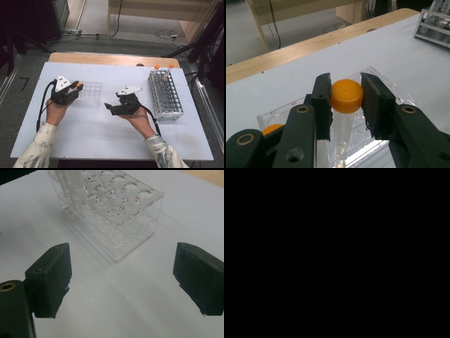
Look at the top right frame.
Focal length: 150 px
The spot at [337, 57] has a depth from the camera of 35.2cm.
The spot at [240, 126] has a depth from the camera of 22.6cm.
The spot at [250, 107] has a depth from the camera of 25.1cm.
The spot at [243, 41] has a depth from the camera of 180.8cm.
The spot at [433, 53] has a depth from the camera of 35.9cm.
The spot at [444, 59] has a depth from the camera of 34.4cm.
